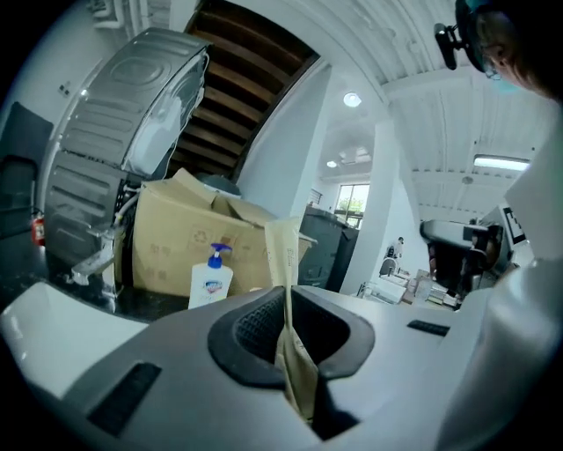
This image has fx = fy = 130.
Prompt: The surface at 233,107 and the surface at 347,237: distance? Roughly is fine. Write numbers in words.
Response: one hundred ninety-three centimetres

Prompt: Taking depth into account, what's the distance between the surface at 287,173 and the surface at 284,142? Roughly is fine. Write numbers in words.
Response: thirty-nine centimetres

Prompt: Could you estimate how far the surface at 233,107 is from the camera? Roughly is fine. Write numbers in words.
Response: one hundred fifteen centimetres

Prompt: depth from camera for the surface at 347,237
Roughly is fine. Write numbers in words.
Response: one hundred thirty-seven centimetres

Prompt: How much farther from the camera is the surface at 266,111 than the surface at 287,173? Roughly is fine. Write numbers in words.
Response: forty-one centimetres

Prompt: When you look at this picture and think about how far things are from the camera, which would you say is nearer, the surface at 171,307 or the surface at 279,181?
Response: the surface at 171,307

Prompt: What's the depth of the surface at 284,142 in this frame? Roughly is fine. Write numbers in words.
Response: one hundred one centimetres

